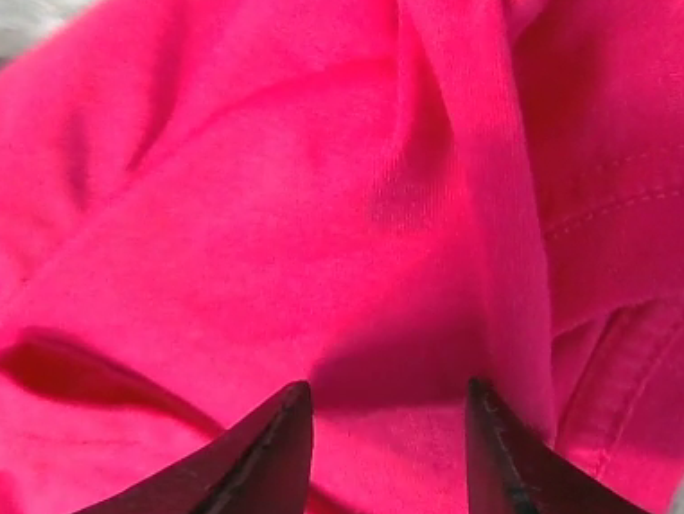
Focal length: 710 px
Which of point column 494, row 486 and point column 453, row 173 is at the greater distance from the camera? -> The more distant is point column 453, row 173.
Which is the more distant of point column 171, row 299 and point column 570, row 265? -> Point column 171, row 299.
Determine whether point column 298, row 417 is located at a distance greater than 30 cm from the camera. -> No
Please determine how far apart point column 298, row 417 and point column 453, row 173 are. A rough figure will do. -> I get 5 cm.
